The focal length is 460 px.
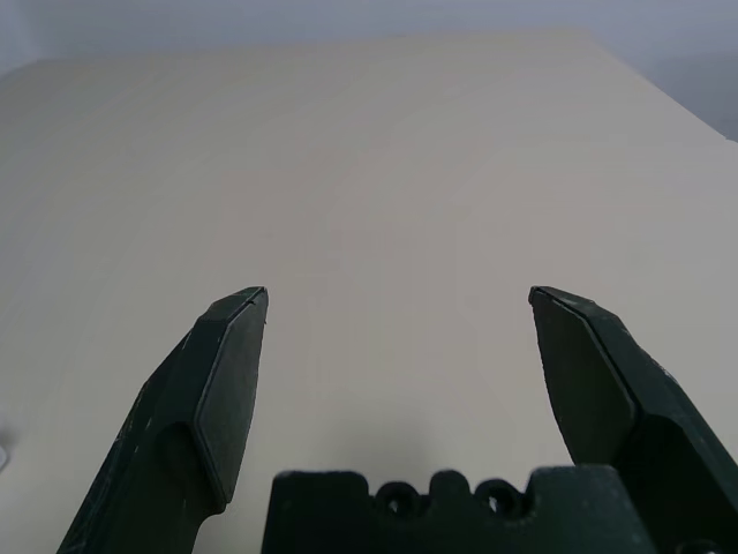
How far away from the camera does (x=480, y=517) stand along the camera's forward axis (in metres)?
0.056

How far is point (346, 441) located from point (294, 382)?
0.041 m

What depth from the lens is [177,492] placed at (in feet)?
0.251

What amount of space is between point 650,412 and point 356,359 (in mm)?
159

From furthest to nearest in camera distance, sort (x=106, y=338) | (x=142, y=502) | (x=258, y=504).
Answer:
(x=106, y=338), (x=258, y=504), (x=142, y=502)

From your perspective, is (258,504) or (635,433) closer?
(635,433)

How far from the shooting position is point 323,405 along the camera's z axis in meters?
0.206

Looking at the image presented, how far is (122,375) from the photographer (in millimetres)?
231

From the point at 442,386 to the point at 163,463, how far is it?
15.3 cm

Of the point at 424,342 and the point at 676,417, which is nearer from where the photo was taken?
the point at 676,417

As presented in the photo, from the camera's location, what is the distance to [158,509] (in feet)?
0.232

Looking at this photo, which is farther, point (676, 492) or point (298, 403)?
point (298, 403)

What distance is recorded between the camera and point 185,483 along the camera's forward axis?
79mm

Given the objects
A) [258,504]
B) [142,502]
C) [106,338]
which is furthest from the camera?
[106,338]

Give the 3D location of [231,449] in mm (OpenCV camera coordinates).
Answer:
(-26, 35, 92)

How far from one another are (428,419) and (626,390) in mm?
124

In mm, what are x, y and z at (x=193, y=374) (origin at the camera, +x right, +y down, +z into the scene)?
(-31, 18, 84)

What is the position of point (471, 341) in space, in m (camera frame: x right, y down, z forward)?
(0.055, 0.032, 0.226)

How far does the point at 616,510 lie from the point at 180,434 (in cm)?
6.5

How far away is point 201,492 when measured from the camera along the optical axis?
0.083 meters

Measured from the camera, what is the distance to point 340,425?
0.198 meters

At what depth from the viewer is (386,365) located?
0.722 feet
